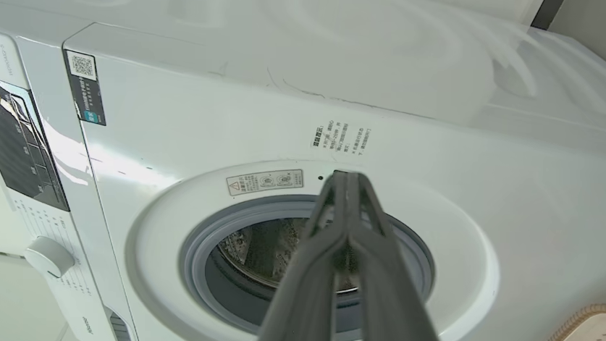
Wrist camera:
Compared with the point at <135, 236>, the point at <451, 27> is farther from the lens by 11.3cm.
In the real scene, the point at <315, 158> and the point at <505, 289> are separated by 31.5cm, point to point.
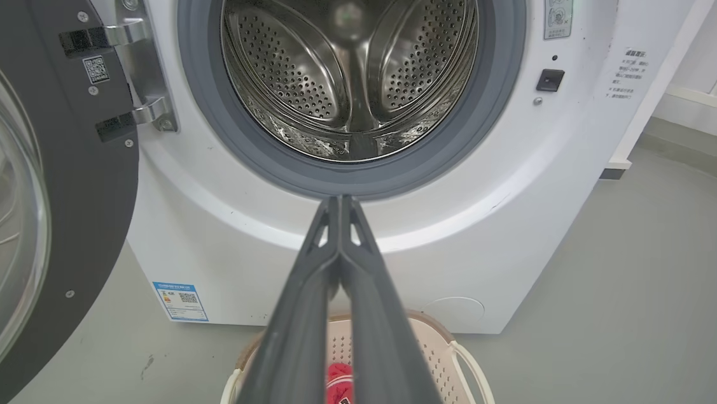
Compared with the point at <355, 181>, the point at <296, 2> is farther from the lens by 18.2cm.
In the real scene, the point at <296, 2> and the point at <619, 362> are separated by 91.5cm, point to point.
